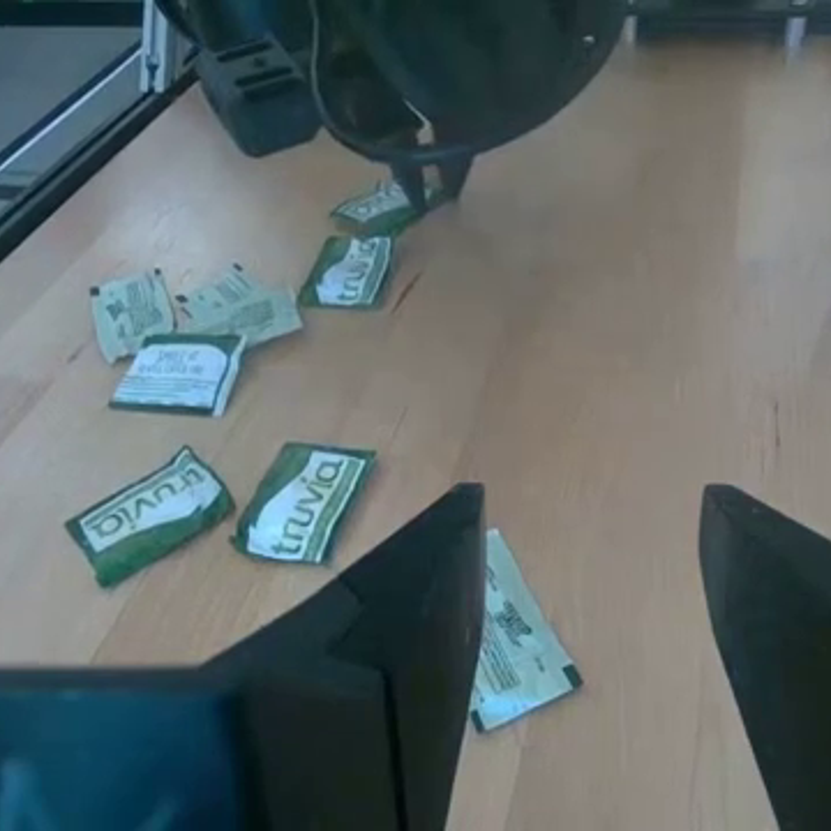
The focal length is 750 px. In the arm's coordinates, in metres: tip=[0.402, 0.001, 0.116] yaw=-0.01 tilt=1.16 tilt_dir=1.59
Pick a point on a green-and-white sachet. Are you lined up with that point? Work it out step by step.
Green-and-white sachet: at (315, 481)
Going straight down, the gripper lands at: (591, 823)
Gap right in the image ≈ -0.093 m
Gap up in the image ≈ 0.113 m
Image right, in the arm's axes = (cos(yaw), sin(yaw)) = (cos(-0.01), sin(-0.01)) = (1.000, -0.010)
Image up, in the arm's axes = (-sin(yaw), cos(yaw)) = (0.010, 1.000)
Move = gap right · image right + gap up · image up = -0.093 · (1.000, -0.010) + 0.113 · (0.010, 1.000) = (-0.092, 0.114) m
New position = tip + move = (0.402, 0.001) + (-0.092, 0.114) = (0.310, 0.115) m
Distance to move = √((-0.092)² + 0.114²) = 0.146 m
Lined up (within 0.02 m)? 0.146 ≥ 0.02, so no
